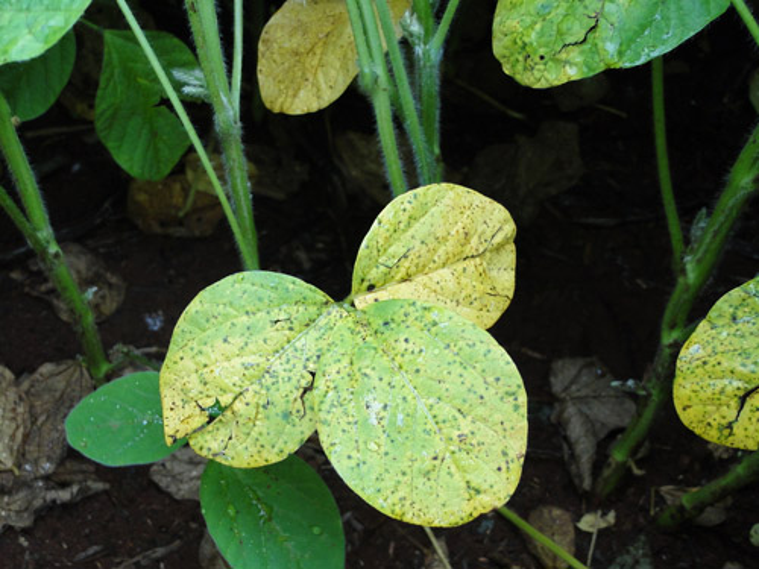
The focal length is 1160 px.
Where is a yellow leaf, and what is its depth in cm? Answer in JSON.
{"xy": [440, 254], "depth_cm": 37.1}
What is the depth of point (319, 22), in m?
0.439
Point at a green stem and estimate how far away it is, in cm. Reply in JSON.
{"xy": [665, 164], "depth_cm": 45.0}
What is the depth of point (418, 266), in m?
0.370
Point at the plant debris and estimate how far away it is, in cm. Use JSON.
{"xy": [586, 411], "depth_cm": 53.0}
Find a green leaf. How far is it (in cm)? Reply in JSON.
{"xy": [421, 413], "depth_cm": 34.5}
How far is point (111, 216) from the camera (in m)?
0.600
